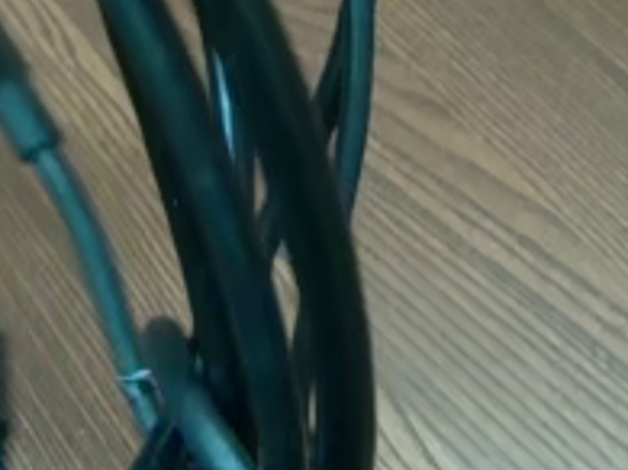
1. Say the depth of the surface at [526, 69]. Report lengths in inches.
Roughly 21.6 in.
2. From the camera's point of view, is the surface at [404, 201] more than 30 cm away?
Yes
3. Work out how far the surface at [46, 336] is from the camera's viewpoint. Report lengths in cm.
It's roughly 47.3 cm from the lens.
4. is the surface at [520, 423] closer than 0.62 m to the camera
Yes
